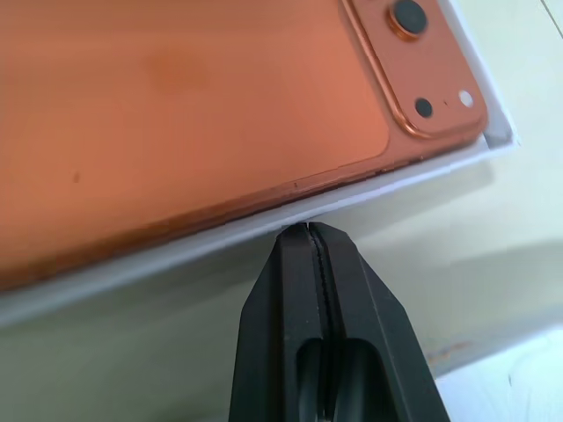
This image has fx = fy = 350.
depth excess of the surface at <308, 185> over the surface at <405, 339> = 2.6 cm.
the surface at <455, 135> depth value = 10.6 cm.
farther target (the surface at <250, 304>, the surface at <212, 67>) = The surface at <212, 67>.
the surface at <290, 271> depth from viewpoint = 6.9 cm.
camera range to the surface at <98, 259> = 7.4 cm.
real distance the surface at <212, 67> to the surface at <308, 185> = 3.9 cm.
